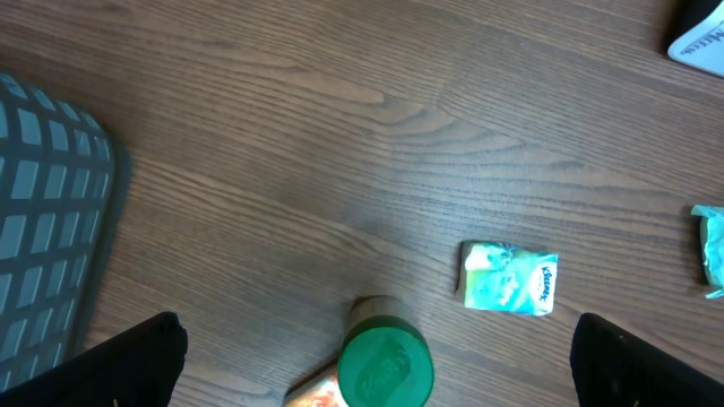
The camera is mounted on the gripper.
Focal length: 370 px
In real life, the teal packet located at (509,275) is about 0.075 m long.
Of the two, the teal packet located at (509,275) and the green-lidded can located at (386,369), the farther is the teal packet.
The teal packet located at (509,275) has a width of 0.053 m.
